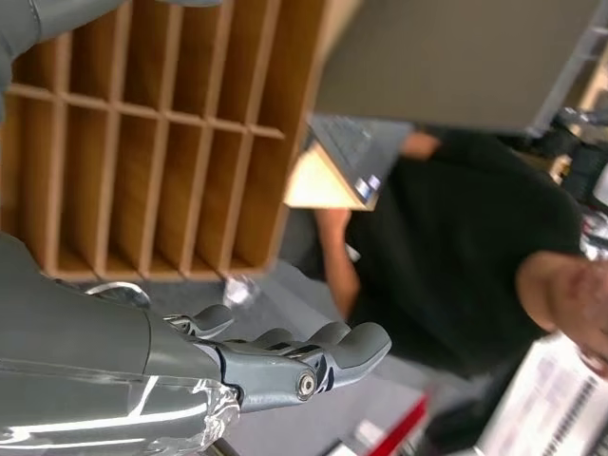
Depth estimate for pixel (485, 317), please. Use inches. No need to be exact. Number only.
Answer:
28
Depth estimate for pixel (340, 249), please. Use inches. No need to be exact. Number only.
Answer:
33
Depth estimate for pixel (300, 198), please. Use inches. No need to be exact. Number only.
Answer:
21
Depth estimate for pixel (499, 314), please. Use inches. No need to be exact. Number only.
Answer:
28
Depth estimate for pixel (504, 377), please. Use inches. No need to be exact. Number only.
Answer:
40
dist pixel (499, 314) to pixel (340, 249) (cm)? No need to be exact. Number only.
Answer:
30
